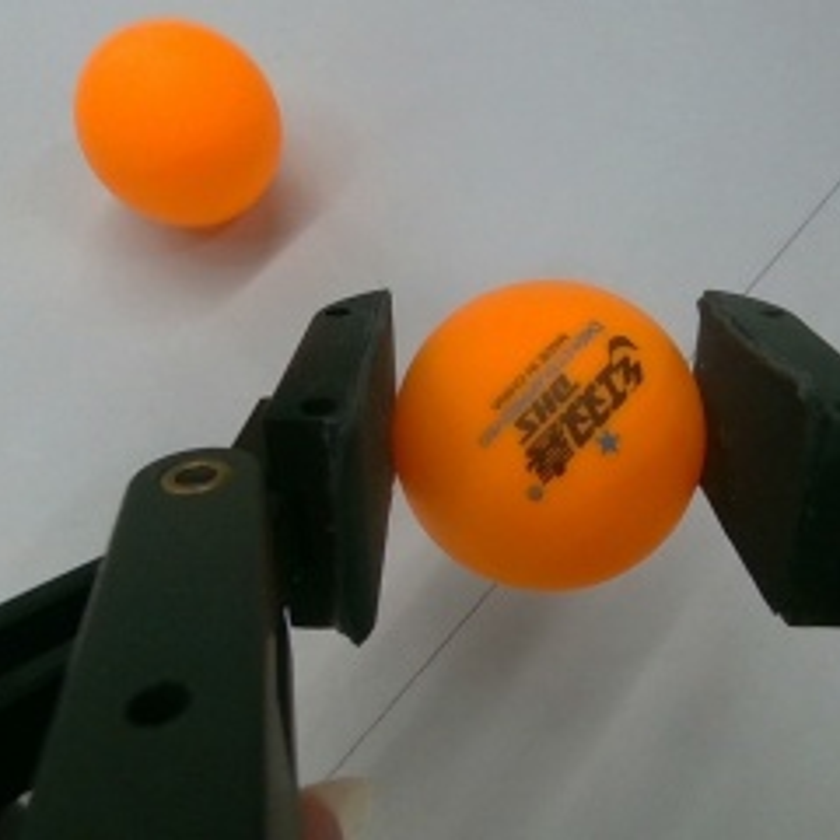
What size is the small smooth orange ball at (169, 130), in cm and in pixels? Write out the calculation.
True size ≈ 3.8 cm
Edges: (112, 188), (248, 52)
Size in pixels = √((248 - 112)² + (188 - 52)²) = 192 px
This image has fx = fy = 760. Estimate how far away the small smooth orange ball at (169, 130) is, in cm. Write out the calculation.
Depth = focal length × true size / size in pixels = 760 × 3.8 / 192 = 15.0 cm
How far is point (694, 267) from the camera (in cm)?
17.5
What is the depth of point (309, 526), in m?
0.09
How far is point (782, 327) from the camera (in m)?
0.10
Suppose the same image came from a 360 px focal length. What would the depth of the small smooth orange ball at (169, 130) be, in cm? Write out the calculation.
Depth = focal length × true size / size in pixels = 360 × 3.8 / 192 = 7.1 cm
